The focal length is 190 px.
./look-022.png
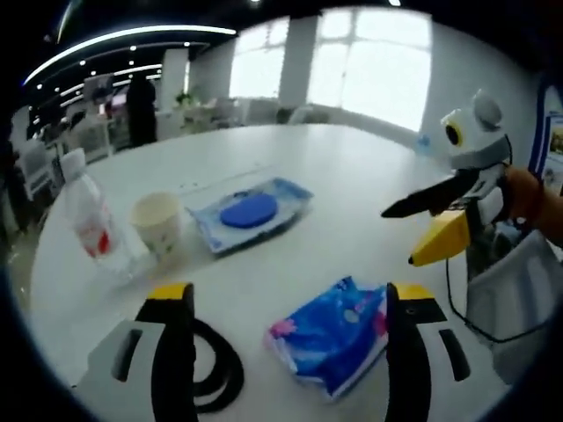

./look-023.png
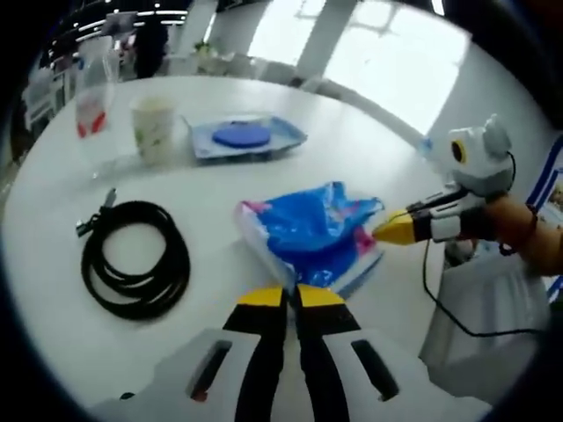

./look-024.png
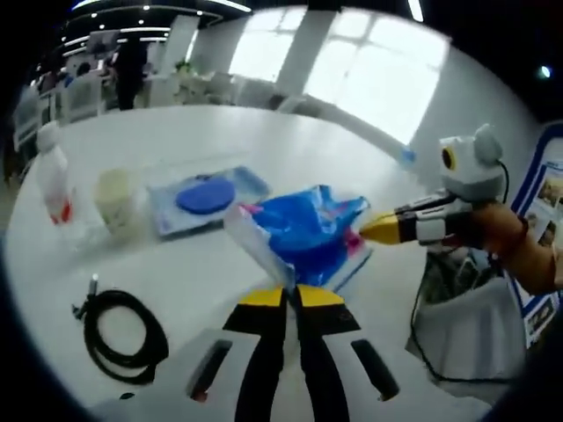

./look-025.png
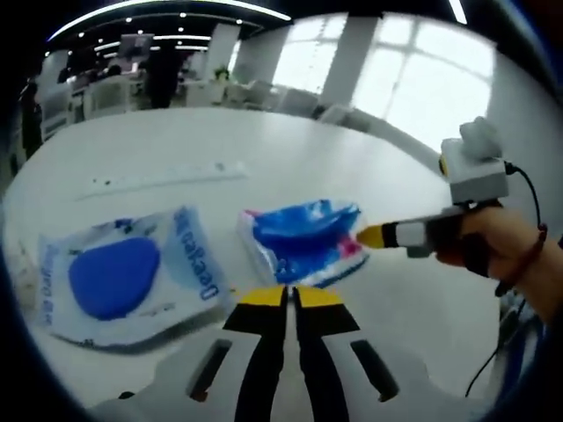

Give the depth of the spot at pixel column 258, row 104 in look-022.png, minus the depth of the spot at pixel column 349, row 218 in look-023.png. 2005 mm
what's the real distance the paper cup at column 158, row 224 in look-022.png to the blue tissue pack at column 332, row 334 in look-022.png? 209 mm
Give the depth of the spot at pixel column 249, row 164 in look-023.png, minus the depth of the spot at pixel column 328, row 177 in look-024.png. -304 mm
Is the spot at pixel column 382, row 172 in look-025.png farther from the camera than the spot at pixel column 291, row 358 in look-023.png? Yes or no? yes
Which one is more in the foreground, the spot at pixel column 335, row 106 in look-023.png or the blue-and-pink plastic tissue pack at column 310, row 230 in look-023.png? the blue-and-pink plastic tissue pack at column 310, row 230 in look-023.png
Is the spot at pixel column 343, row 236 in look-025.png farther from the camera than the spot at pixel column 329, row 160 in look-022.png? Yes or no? no
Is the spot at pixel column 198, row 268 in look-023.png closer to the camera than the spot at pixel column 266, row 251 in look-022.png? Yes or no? yes
